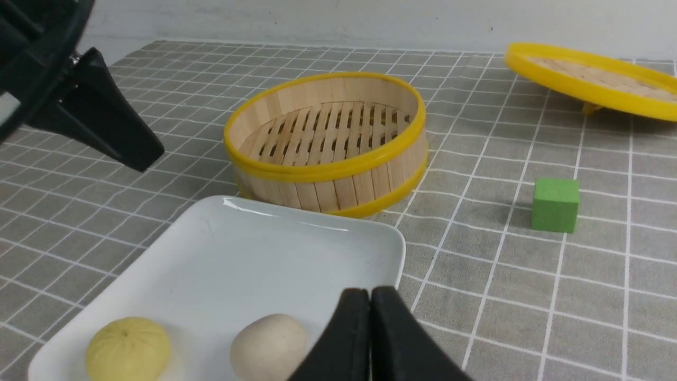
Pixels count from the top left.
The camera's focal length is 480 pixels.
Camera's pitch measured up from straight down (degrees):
55 degrees
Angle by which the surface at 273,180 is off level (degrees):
82 degrees
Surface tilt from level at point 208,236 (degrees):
23 degrees
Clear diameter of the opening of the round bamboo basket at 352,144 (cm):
21.0 cm
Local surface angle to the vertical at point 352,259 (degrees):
85 degrees
